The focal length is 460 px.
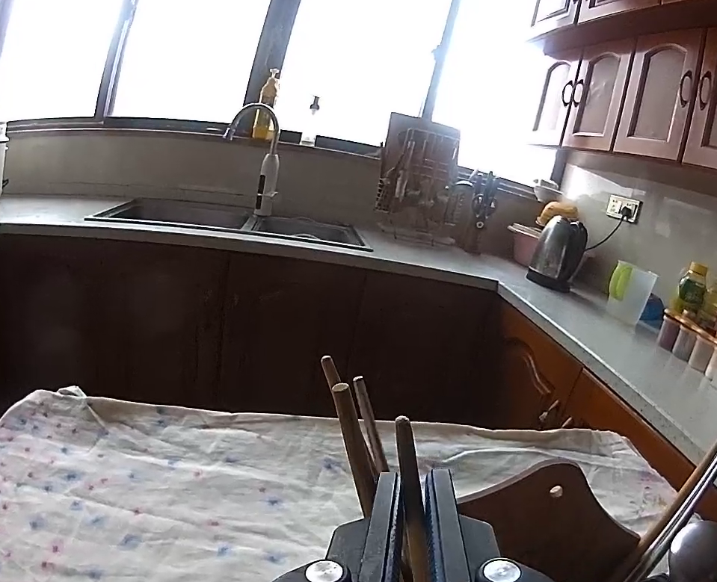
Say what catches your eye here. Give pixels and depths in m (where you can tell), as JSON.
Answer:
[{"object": "tabletop", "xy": [94, 513], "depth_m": 0.306}, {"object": "wooden chopstick", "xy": [410, 476]}]

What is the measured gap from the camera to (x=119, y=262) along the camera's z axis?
3.558 ft

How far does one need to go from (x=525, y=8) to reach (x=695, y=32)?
0.923 meters

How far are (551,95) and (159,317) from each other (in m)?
1.567

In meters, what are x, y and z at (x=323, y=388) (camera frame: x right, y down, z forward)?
(-0.100, 0.269, 1.270)

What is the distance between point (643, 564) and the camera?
0.171 metres

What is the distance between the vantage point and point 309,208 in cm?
166.0

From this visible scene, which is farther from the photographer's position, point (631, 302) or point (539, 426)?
point (631, 302)

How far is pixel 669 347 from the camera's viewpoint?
95.9cm

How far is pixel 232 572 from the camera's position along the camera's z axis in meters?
0.287

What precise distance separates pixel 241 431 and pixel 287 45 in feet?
5.503

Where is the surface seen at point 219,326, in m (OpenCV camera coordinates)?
(-0.367, 0.084, 1.181)

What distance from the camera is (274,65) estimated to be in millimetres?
1680

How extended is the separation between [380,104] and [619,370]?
56.46 inches

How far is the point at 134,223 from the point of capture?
3.734 ft

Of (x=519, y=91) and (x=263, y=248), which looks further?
(x=519, y=91)

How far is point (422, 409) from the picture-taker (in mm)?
1313

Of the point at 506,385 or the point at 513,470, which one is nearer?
the point at 513,470
